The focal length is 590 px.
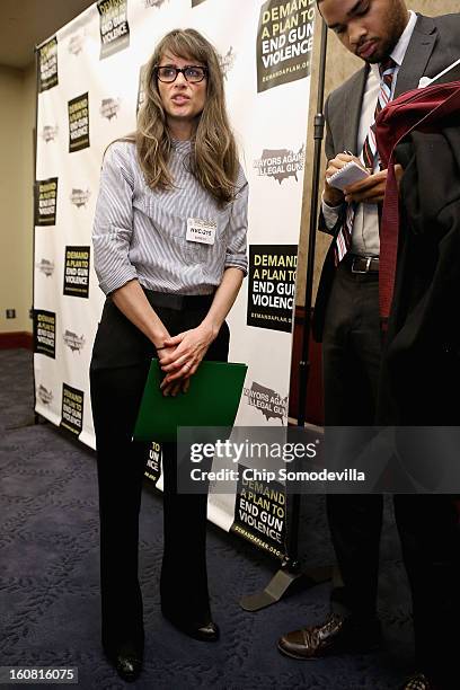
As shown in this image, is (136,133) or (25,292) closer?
(136,133)

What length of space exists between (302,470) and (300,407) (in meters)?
0.90

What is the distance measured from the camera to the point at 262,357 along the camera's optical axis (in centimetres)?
219

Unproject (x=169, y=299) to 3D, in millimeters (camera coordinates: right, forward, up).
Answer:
(-154, 1517, 117)

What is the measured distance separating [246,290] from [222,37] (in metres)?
0.96

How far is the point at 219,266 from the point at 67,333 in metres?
2.08

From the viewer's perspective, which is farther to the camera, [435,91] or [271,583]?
[271,583]

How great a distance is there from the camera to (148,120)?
150cm

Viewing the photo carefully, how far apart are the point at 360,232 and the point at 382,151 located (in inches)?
11.3

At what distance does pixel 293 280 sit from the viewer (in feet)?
6.59

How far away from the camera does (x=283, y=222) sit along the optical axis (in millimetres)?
2064

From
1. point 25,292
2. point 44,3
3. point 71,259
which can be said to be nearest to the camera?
point 71,259

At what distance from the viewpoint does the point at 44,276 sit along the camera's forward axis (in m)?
3.69

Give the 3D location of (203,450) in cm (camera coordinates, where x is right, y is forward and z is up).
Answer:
(-7, 165, -29)

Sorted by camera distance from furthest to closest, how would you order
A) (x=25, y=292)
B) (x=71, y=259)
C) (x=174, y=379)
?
(x=25, y=292)
(x=71, y=259)
(x=174, y=379)

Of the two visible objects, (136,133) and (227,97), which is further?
(227,97)

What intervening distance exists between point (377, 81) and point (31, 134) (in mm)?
5678

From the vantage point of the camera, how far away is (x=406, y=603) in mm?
1943

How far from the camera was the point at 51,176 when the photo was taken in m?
3.52

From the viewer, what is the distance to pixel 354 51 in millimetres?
1379

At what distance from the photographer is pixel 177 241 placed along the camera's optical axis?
59.2 inches

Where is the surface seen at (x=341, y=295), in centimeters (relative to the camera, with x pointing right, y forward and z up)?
(29, 153, 13)

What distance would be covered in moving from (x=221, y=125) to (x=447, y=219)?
0.76 meters
